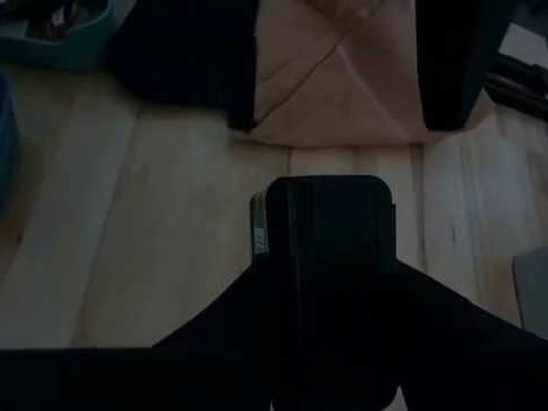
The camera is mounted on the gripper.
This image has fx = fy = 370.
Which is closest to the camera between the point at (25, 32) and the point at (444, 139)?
the point at (25, 32)
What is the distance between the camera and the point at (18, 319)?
about 24.4 cm
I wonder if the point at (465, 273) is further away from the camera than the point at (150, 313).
yes
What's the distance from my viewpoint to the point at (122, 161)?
about 30.1 cm
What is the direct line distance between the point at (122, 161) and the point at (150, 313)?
about 12.0 cm
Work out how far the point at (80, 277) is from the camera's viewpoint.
about 26.3 cm
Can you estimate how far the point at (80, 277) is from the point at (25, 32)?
about 18.7 cm
